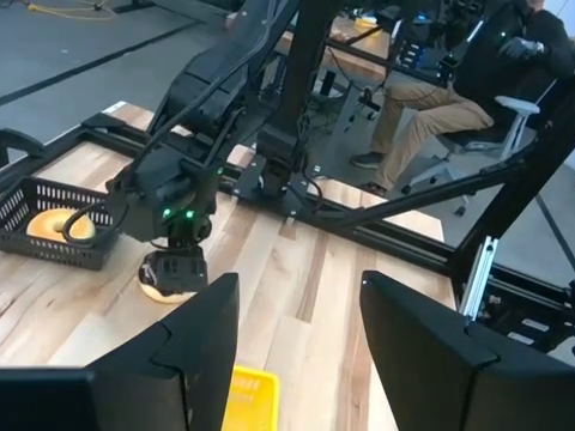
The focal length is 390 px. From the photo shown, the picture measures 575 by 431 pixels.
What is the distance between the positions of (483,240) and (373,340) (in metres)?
0.643

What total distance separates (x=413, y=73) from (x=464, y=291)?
5.574 ft

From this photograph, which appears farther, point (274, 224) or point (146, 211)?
point (274, 224)

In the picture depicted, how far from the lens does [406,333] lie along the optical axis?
80 millimetres

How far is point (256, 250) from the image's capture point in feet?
2.047

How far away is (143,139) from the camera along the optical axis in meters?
0.749

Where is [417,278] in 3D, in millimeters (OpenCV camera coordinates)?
(227, 110, 690)

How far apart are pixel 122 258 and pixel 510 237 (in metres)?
2.798

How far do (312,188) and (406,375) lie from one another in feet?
2.405

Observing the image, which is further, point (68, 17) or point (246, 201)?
point (68, 17)

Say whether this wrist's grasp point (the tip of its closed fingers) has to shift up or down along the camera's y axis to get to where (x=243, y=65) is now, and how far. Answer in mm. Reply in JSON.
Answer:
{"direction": "up", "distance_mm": 167}

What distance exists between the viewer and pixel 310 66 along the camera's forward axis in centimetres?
54.3

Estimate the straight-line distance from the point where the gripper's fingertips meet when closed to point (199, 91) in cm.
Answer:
30.3

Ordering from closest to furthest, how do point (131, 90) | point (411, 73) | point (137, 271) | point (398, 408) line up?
point (398, 408), point (137, 271), point (411, 73), point (131, 90)

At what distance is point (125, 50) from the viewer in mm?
3547

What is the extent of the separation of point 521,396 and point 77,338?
473 millimetres

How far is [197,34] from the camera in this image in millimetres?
4542

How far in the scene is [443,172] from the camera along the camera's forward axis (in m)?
2.680

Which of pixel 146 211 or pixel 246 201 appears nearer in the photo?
pixel 146 211

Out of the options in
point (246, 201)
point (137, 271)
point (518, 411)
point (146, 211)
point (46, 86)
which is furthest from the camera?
point (46, 86)

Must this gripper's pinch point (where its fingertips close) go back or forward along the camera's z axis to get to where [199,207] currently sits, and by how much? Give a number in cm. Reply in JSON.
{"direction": "forward", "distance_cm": 31.9}

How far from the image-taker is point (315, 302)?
575mm

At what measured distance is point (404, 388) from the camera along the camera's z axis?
82mm

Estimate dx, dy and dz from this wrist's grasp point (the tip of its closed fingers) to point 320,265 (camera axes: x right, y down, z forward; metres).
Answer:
(0.049, 0.062, 0.533)

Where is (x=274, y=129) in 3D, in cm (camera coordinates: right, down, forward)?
(-2.1, -13.7, 62.4)

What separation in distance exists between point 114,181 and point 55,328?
0.204 metres

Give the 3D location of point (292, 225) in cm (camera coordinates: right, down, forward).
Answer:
(0.9, 1.8, 70.3)
